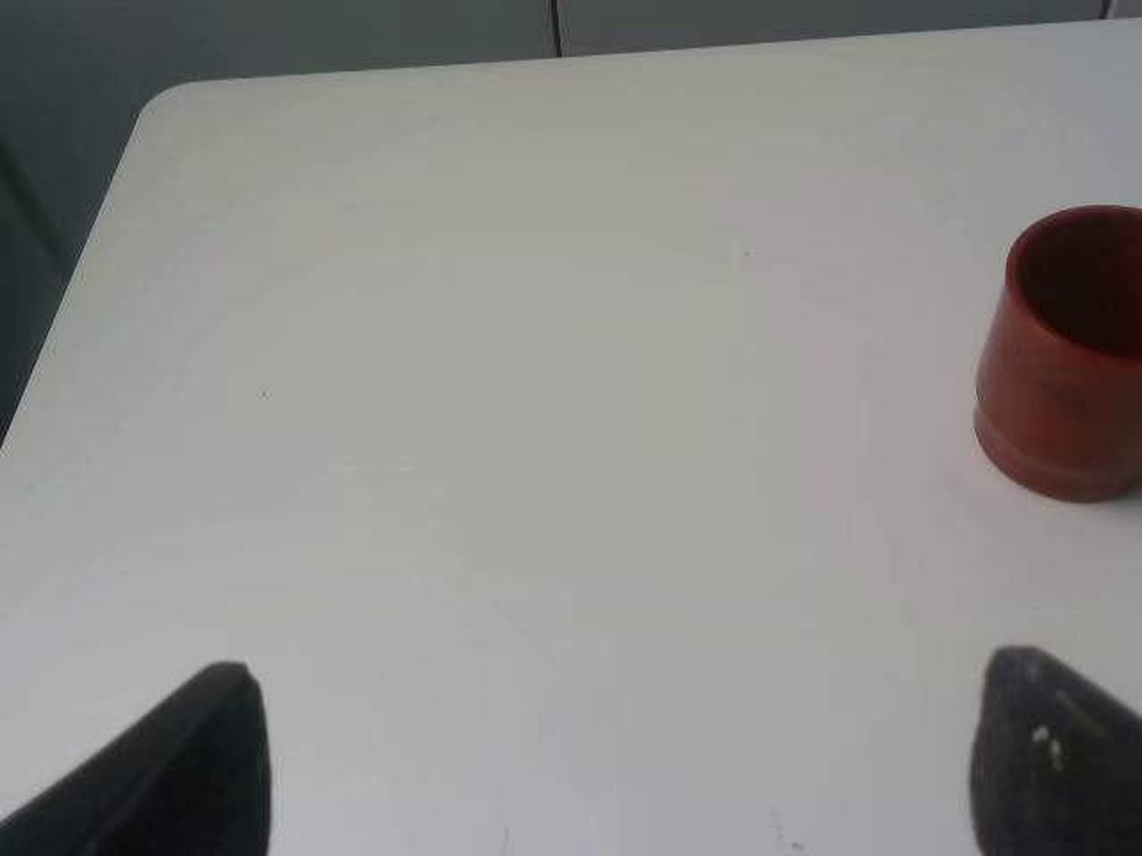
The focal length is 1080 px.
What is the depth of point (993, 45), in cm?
63.4
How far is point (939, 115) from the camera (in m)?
0.598
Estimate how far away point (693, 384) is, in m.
0.488
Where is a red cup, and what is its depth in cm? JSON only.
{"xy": [1069, 353], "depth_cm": 37.5}
